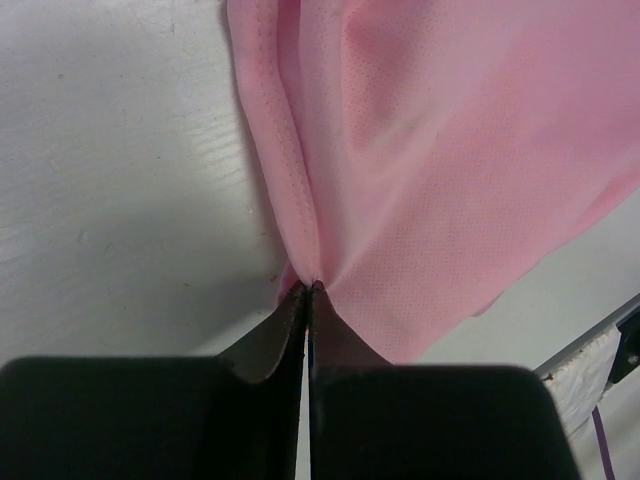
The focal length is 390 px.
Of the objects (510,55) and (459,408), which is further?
(510,55)

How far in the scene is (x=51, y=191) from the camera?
0.344ft

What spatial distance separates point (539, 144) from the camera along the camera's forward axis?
0.604 ft

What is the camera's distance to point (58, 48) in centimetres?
9.4

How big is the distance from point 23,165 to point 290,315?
8.0 centimetres

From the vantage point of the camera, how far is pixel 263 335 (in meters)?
0.094

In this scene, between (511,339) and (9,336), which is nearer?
(9,336)

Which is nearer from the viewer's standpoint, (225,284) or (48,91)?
(48,91)

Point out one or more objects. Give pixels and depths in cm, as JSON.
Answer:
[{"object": "t-shirt", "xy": [450, 150], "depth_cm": 16.6}]

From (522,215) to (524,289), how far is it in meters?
0.076

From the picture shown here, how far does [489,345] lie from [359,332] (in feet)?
0.404

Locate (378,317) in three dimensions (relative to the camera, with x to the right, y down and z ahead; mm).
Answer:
(23, 34, 176)

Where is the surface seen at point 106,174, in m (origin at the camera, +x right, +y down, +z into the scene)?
(-0.062, -0.019, 0.110)

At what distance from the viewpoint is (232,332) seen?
0.497 feet

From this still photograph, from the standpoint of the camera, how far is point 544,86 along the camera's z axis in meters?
0.174

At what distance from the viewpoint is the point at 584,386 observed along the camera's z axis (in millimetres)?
347

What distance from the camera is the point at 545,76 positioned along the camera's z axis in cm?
17.2

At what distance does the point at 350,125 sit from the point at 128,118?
0.225 ft
